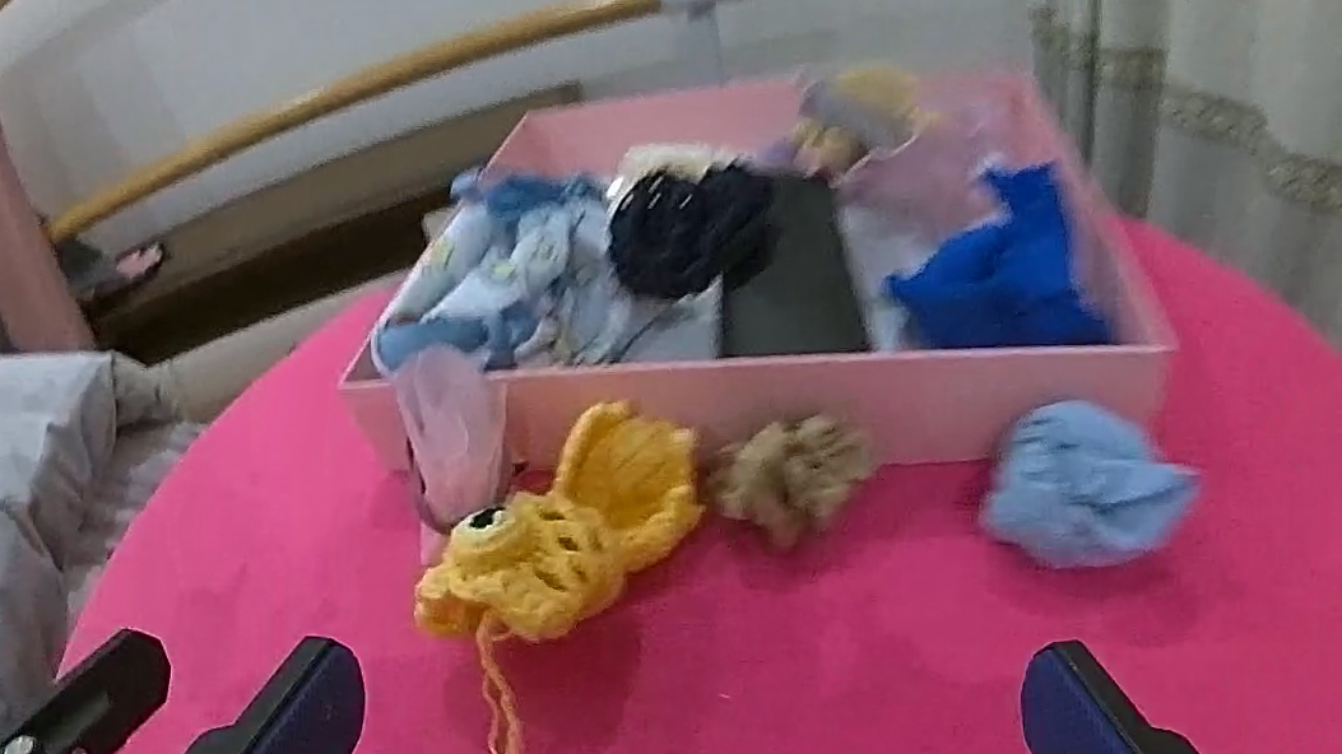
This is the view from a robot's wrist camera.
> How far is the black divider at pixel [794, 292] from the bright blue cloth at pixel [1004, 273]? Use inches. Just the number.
3.1
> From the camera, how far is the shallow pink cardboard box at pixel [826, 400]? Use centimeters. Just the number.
24.5
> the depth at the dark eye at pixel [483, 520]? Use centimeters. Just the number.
21.1
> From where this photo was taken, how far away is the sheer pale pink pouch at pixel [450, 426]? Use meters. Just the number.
0.222
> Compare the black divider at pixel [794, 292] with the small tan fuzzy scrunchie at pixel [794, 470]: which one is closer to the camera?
small tan fuzzy scrunchie
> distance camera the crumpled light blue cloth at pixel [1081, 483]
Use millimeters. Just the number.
202
